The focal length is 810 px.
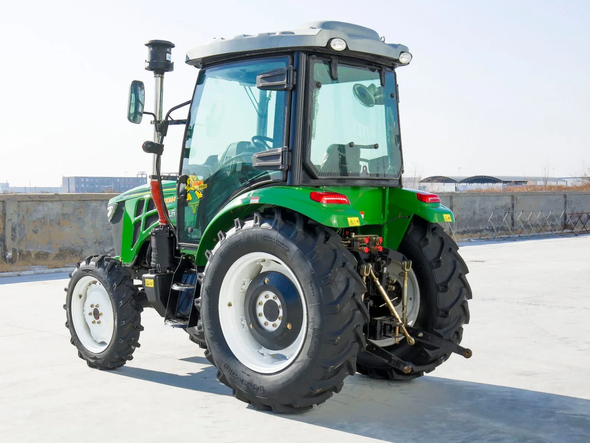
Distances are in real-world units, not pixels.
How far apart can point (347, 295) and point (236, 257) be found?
0.90 metres

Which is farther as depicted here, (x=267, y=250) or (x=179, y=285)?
(x=179, y=285)

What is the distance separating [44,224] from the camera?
16.5 m

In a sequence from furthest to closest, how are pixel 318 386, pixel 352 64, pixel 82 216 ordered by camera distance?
pixel 82 216 > pixel 352 64 > pixel 318 386

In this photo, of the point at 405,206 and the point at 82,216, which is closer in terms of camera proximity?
the point at 405,206

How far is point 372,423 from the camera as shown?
5.43 metres

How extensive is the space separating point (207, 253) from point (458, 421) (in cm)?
220

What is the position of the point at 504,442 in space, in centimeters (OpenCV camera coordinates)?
(128, 136, 501)

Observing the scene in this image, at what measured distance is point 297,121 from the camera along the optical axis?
18.7 feet

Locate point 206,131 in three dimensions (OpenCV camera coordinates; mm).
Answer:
(-708, -722, 6434)

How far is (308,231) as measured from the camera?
18.1 feet

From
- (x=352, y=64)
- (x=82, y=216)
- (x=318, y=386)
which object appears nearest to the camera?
(x=318, y=386)

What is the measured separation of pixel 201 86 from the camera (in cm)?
648

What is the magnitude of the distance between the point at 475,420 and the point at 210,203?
2.55 meters

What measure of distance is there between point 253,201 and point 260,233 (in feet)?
0.93

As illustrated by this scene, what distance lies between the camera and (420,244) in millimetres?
6368

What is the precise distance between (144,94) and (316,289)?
7.55 feet

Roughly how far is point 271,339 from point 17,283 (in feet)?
30.4

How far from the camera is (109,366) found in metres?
6.82

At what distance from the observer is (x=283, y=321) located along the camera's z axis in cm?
554

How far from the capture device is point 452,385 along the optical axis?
256 inches

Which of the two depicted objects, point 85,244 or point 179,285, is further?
point 85,244

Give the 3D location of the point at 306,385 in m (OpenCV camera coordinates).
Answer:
(0.07, 1.07, 5.27)
